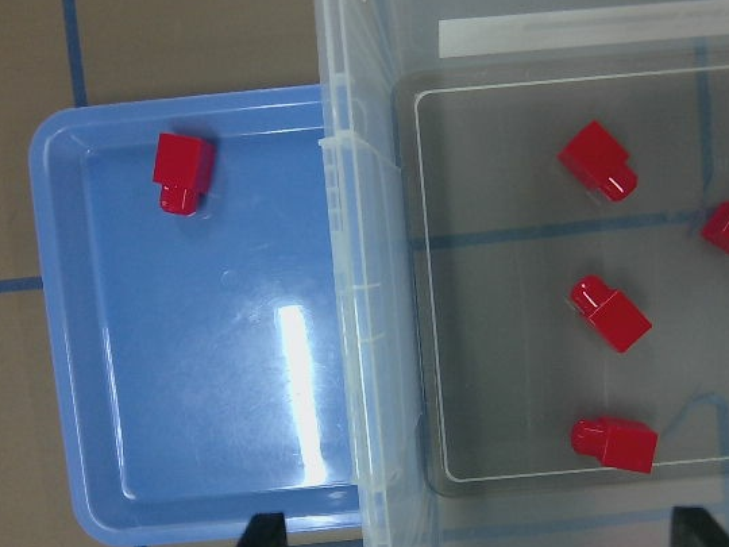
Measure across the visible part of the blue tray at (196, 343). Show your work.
True span ~ 33.5 cm
Edge pixels: (172, 100), (212, 538)
Span in pixels = sqrt((212 - 172)**2 + (538 - 100)**2) = 440 px
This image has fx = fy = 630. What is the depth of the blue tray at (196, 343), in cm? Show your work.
Depth = focal length * true span / span in pixels = 630 * 33.5 / 440 = 48.0 cm
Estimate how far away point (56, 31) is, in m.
0.486
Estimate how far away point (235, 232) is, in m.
0.493
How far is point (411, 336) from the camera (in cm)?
48.7
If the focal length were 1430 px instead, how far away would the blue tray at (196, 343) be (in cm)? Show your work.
Depth = focal length * true span / span in pixels = 1430 * 33.5 / 440 = 108.9 cm
